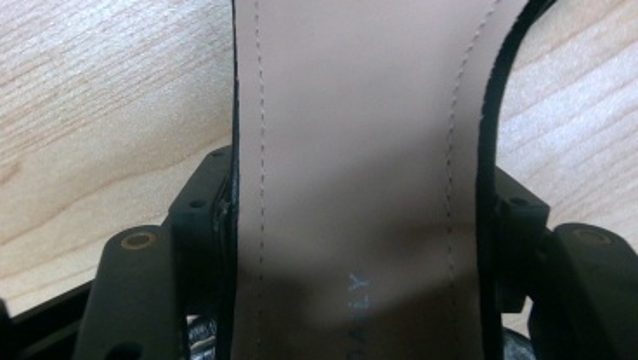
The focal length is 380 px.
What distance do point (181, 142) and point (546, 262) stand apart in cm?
9.0

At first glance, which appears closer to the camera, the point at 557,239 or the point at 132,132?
the point at 557,239

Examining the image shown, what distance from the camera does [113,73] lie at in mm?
97

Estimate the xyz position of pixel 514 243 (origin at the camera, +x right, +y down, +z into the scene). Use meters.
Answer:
(0.039, 0.013, 0.077)

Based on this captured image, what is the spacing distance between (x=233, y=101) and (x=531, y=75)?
80 millimetres

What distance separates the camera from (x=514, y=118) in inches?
4.06

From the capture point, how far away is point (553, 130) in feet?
0.341

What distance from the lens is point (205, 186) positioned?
0.082 meters

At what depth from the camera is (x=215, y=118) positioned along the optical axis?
10.0 cm

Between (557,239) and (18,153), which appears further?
(18,153)

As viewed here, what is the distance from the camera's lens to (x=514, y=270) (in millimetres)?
78

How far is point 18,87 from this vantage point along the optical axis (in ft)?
0.317

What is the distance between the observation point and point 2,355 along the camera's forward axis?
0.057 metres

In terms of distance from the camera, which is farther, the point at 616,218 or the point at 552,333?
the point at 616,218

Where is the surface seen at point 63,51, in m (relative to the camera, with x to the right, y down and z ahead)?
(-0.066, -0.034, 0.095)

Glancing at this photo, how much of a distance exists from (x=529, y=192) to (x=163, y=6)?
9.7cm

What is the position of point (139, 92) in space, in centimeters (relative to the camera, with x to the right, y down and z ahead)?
(-4.8, -2.3, 9.8)

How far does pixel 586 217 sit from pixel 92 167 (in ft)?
0.465

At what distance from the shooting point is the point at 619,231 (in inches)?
4.39

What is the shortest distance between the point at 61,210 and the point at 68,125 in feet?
0.081

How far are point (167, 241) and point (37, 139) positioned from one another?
60 millimetres
